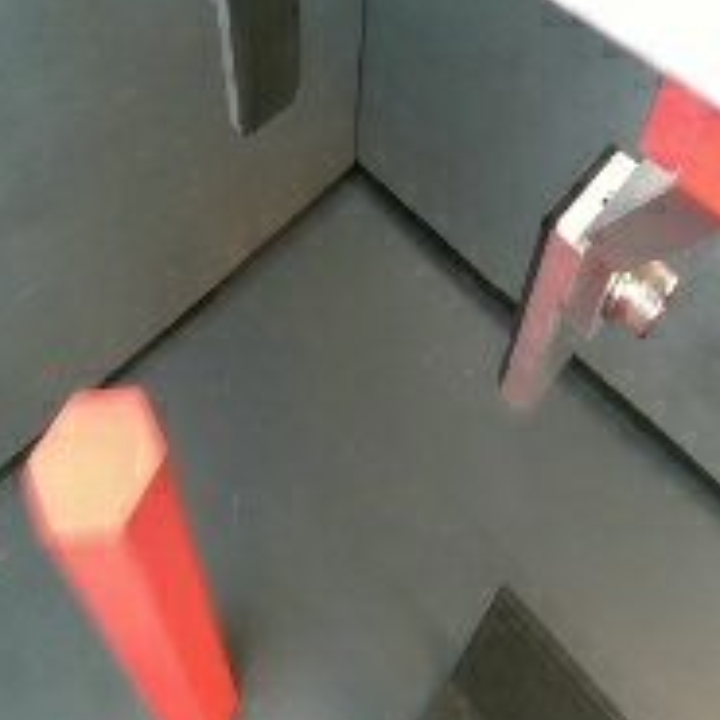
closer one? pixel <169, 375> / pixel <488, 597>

That's pixel <488, 597>.

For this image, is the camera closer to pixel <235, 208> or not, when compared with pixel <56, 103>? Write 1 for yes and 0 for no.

0

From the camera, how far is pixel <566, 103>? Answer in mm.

It's about 344 millimeters away.

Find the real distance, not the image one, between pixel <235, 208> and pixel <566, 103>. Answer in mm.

Best guess: 197 millimeters.

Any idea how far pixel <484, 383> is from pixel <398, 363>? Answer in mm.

About 48 millimeters apart.

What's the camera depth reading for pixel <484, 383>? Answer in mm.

About 342 millimeters.

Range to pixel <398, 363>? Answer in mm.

Looks like 346 millimeters.

